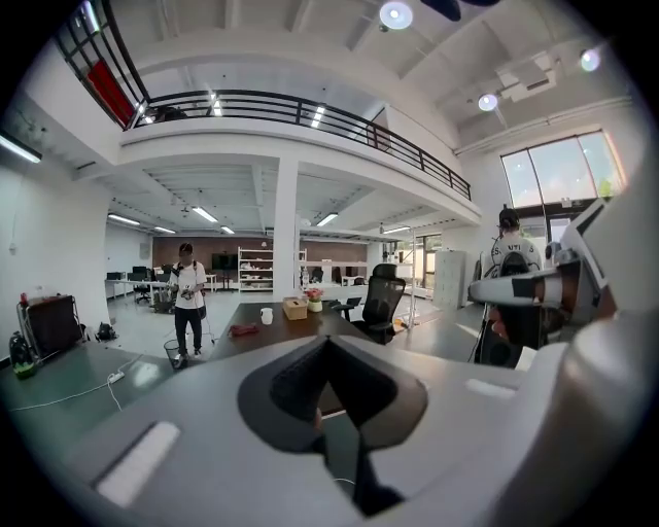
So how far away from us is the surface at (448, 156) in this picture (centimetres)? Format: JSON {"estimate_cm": 345.6}
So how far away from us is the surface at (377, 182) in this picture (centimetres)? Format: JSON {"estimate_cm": 202.2}
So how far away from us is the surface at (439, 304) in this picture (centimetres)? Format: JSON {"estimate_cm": 438.0}
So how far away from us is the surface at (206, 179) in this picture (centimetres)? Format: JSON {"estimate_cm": 211.3}
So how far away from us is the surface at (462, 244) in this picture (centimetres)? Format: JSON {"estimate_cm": 409.5}
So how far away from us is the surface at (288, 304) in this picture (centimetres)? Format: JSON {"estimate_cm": 107.1}
